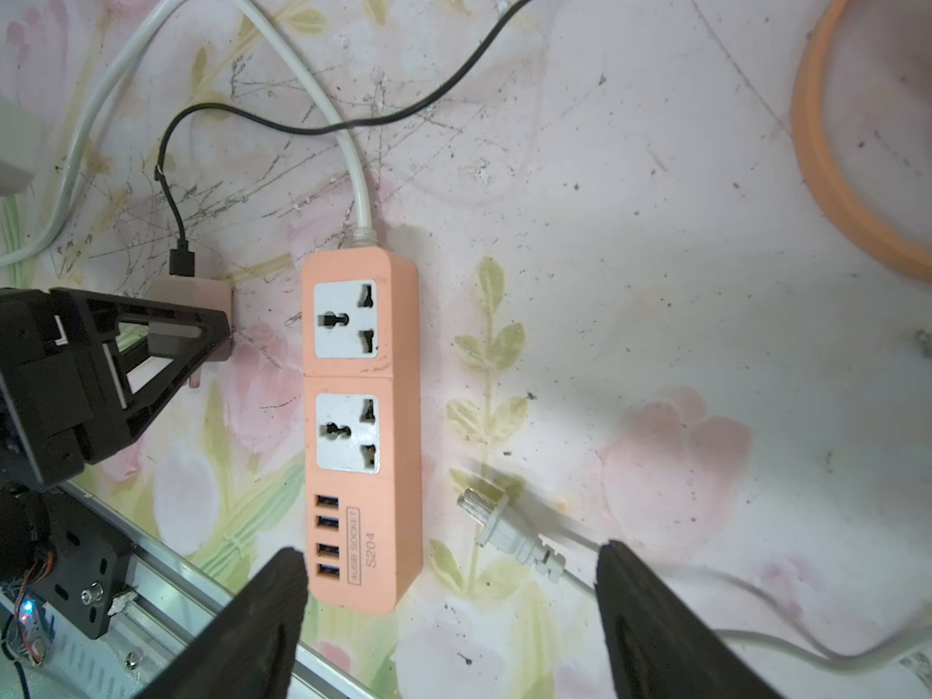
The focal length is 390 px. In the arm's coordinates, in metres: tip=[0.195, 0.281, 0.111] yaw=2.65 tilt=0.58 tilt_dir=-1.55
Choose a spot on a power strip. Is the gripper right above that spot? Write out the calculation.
Power strip: at (361, 282)
Going straight down, the gripper lands at: (513, 462)
Offset right in the image ≈ -0.065 m
Offset up in the image ≈ 0.079 m
Image right, in the arm's axes = (cos(yaw), sin(yaw)) = (cos(2.65), sin(2.65)) = (-0.882, 0.472)
Image up, in the arm's axes = (-sin(yaw), cos(yaw)) = (-0.472, -0.882)
Move = offset right × image right + offset up × image up = -0.065 × (-0.882, 0.472) + 0.079 × (-0.472, -0.882) = (0.020, -0.100) m
New position = tip + move = (0.195, 0.281) + (0.020, -0.100) = (0.215, 0.181) m
Distance to move = √(0.020² + (-0.100)²) = 0.102 m
Lined up (within 0.02 m)? 0.102 ≥ 0.02, so no
